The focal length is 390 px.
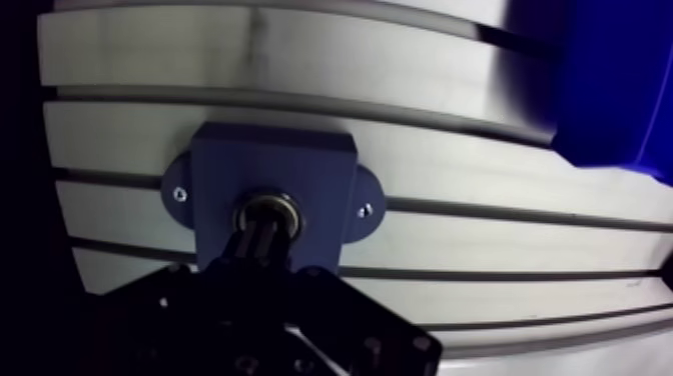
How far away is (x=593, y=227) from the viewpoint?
9.08 inches

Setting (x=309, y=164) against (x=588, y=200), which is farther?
(x=588, y=200)

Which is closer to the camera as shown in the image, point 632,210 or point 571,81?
point 571,81

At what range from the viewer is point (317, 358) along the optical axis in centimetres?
9.2

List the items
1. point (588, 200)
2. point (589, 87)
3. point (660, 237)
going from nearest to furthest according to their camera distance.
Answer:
point (589, 87), point (588, 200), point (660, 237)

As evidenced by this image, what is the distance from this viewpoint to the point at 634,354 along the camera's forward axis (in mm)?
317

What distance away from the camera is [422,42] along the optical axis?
168 millimetres

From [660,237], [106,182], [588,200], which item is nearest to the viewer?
[106,182]

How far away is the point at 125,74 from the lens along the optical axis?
16.5 centimetres

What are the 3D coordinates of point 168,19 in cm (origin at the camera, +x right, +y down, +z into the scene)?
(-7.7, -8.4, 15.5)

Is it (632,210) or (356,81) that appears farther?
(632,210)

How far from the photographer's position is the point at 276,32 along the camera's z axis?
0.16 m

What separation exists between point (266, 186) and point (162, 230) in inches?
3.25

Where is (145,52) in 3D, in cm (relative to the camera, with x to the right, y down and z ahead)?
(-9.1, -7.1, 16.1)

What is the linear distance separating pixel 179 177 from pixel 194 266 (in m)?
0.07

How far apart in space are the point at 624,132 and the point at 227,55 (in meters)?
0.18

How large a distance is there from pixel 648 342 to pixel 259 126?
470 mm

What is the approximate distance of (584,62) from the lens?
0.15 metres

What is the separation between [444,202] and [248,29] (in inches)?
5.68

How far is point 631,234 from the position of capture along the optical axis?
0.778 feet

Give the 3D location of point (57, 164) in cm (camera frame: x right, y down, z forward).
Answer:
(-16.3, -2.0, 18.4)

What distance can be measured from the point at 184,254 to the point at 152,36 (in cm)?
13.1

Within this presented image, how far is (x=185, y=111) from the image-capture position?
0.584 ft
